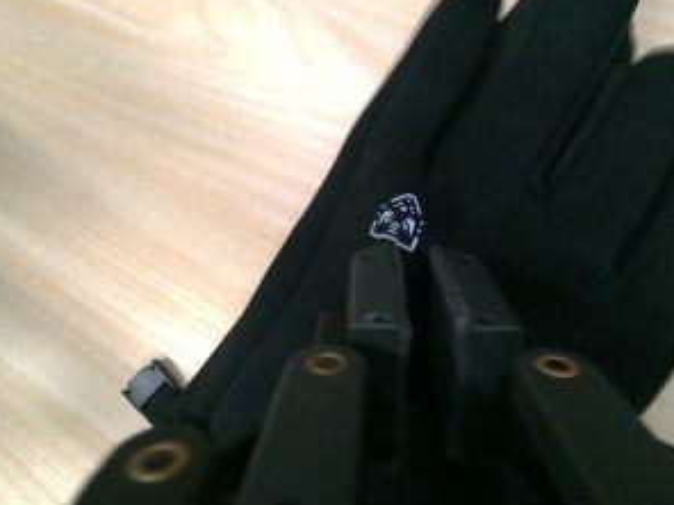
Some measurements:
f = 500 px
How far does the camera sit from point (422,208) (inches)? A rough figure will do. Say it as you would aloud.
Answer: Four inches
How far does the camera sit from point (174,408) (inches)? A rough figure will do. Say it as you would aloud.
Answer: Five inches
How far does the camera sit from point (206,378) (inches)? A rough figure will do. Say it as you would aloud.
Answer: Five inches
How far does the camera sit from point (28,101) (inches)? A rough figure will do. Say it as you would aloud.
Answer: Eight inches
How far does the camera sit from point (114,385) (inches)? A rough figure will do. Say it as you would aloud.
Answer: Six inches
